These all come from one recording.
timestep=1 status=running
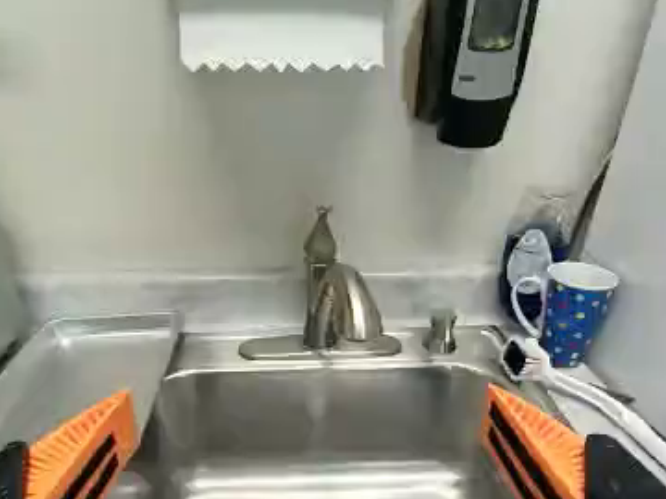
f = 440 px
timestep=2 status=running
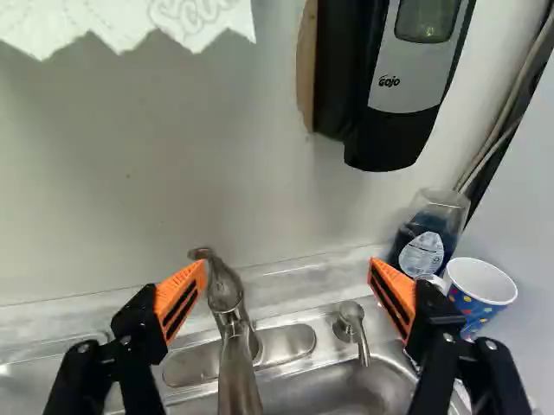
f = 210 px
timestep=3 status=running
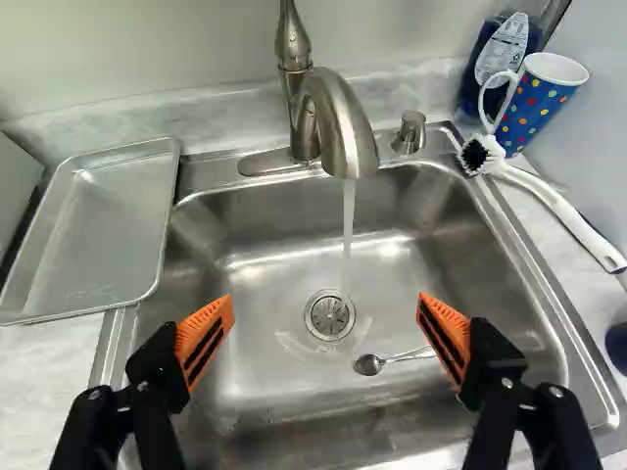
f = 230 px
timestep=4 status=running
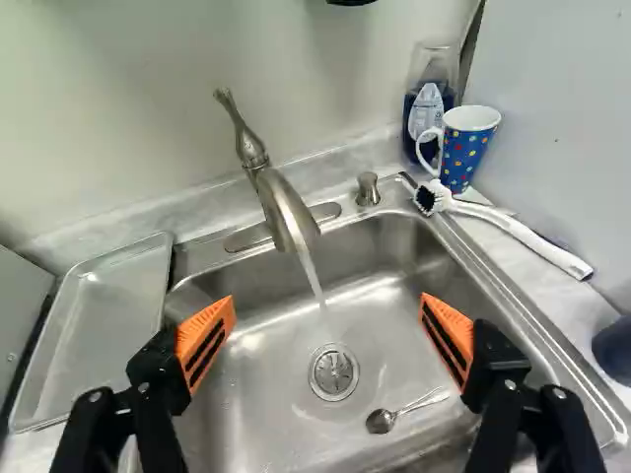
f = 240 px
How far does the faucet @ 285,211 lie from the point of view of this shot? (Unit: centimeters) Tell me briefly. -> The faucet @ 285,211 is at a depth of 24.2 centimeters.
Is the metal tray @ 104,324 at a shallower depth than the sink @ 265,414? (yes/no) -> Yes.
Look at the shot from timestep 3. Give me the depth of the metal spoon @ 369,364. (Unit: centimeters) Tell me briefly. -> The depth of the metal spoon @ 369,364 is 46.7 centimeters.
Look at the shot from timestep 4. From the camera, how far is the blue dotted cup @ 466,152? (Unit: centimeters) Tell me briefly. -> The blue dotted cup @ 466,152 sits 40.2 centimeters from the camera.
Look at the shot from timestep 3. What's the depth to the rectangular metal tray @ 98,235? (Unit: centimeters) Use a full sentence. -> The estimated depth of the rectangular metal tray @ 98,235 from the camera is 36.8 centimeters.
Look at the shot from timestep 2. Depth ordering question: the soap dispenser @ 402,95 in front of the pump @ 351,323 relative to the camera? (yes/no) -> Yes.
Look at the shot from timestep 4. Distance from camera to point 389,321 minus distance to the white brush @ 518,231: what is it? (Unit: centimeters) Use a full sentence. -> Point 389,321 sits deeper in the scene than the white brush @ 518,231, by 15.9 centimeters.
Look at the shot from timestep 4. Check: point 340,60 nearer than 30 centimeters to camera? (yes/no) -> No.
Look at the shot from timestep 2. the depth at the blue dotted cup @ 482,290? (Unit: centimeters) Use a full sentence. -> Relative to the camera, the blue dotted cup @ 482,290 sits at a depth of 29.1 centimeters.
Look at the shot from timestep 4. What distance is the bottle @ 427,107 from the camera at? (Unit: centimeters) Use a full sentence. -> The z-distance from the camera to the bottle @ 427,107 is 42.9 centimeters.
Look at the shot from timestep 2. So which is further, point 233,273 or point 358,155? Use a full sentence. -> Of point 233,273 and point 358,155, the more distant from the viewpoint is point 233,273.
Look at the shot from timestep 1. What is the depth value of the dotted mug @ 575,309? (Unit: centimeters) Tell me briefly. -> The scene depth at the dotted mug @ 575,309 is 61.6 centimeters.
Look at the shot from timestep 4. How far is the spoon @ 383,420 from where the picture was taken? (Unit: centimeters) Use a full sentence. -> The estimated depth of the spoon @ 383,420 from the camera is 44.1 centimeters.
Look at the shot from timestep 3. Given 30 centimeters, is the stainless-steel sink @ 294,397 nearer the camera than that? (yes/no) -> No.
